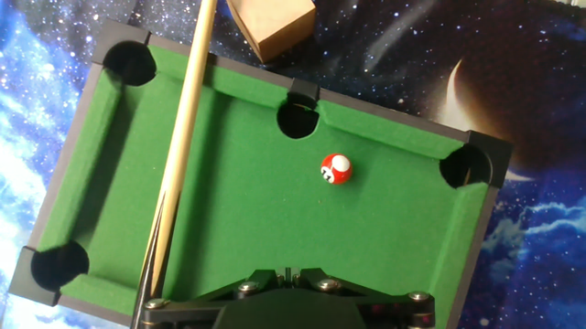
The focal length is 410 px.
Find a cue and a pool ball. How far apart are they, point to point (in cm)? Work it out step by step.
Cue: pixel (174, 176), depth ≈ 31.4 cm
Pool ball: pixel (336, 165), depth ≈ 32.2 cm
Offset in the image plane ≈ 12.4 cm
Depth offset = 32.2 - 31.4 = 0.8 cm
Total distance = sqrt(offset in the image plane^2 + depth offset^2) = sqrt(12.4^2 + 0.8^2) = 12.4 cm
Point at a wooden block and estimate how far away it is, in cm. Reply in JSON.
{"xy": [276, 22], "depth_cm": 34.6}
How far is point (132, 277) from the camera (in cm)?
33.7
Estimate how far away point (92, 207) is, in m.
0.340
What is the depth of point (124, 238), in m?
0.339
